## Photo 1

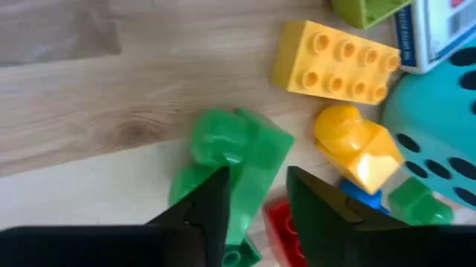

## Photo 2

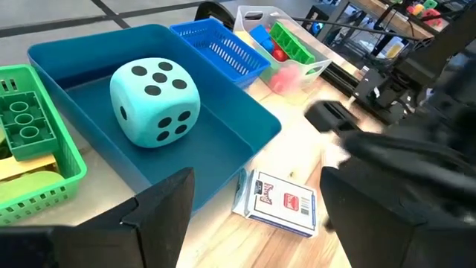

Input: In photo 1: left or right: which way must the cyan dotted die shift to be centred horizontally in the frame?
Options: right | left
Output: left
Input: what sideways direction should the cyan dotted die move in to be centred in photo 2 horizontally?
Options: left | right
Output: right
